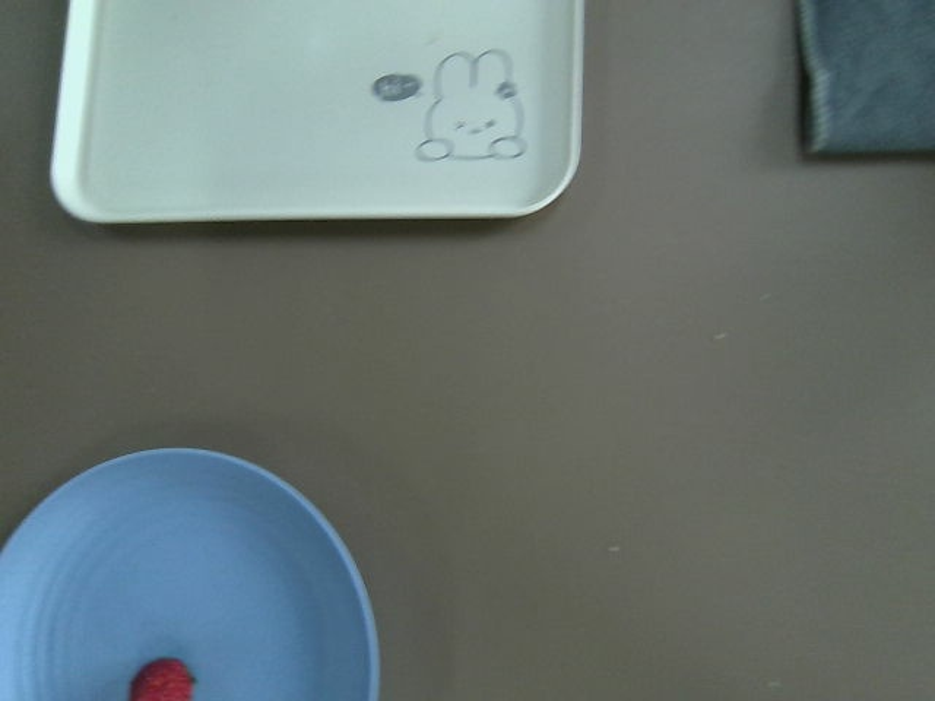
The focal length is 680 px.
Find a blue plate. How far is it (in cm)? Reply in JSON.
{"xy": [183, 554], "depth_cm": 36.9}
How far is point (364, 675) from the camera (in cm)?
33.2
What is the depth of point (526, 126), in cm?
37.4
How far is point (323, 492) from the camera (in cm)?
36.8
